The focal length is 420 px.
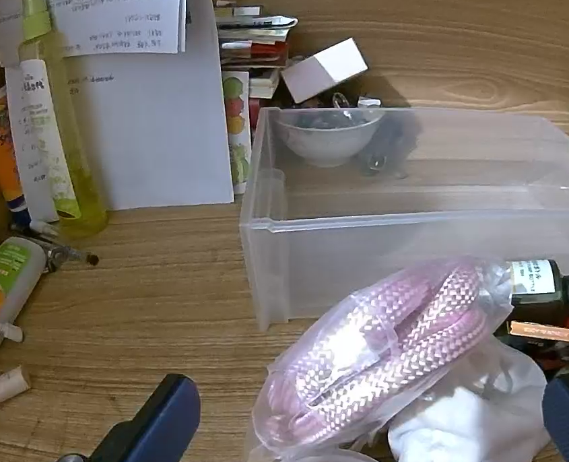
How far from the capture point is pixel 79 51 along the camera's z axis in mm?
265

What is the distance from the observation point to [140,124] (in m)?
0.32

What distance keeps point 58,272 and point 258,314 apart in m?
0.18

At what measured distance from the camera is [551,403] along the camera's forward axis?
0.09m

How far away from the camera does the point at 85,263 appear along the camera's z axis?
12.12 inches

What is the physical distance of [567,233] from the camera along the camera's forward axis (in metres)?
0.20

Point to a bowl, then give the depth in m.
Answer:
(328, 138), 0.344 m

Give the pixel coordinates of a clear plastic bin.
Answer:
(440,202)

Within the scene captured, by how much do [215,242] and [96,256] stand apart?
10.0 centimetres

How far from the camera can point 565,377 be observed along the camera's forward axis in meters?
0.08

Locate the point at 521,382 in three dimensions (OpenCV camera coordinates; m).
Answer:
(0.100, 0.066, 0.148)

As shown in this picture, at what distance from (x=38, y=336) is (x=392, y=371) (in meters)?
0.26

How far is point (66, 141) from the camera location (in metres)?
0.29

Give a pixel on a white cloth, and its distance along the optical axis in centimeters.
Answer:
(466, 450), 12.1 centimeters

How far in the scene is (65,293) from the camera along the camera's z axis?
28.2cm

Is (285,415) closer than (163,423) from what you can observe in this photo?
No

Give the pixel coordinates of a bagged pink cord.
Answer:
[386,349]

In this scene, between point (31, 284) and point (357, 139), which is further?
point (357, 139)

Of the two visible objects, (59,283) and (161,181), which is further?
(161,181)

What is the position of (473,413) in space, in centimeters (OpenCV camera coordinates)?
(6.7, 6.6, 12.8)

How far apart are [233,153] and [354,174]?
110 mm
